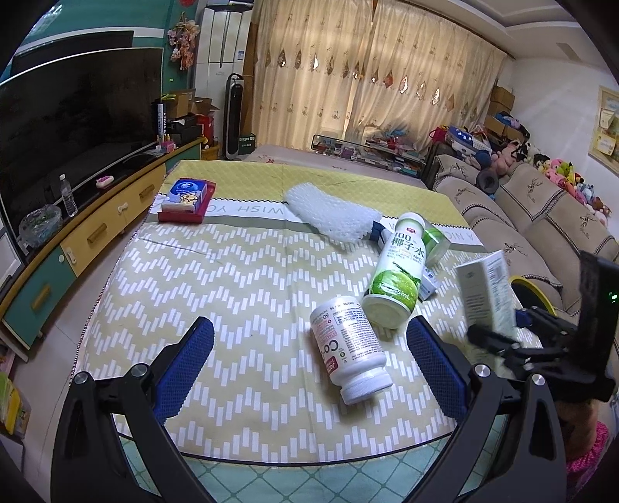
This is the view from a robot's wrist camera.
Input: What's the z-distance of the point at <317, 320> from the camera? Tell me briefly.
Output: Depth: 7.5 inches.
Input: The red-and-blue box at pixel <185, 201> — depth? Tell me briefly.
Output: It's about 11.7 inches away.
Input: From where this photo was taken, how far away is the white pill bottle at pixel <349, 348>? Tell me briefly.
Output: The depth is 6.5 inches.
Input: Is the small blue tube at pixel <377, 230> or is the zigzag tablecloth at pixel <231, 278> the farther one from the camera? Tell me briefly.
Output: The small blue tube, I'd say.
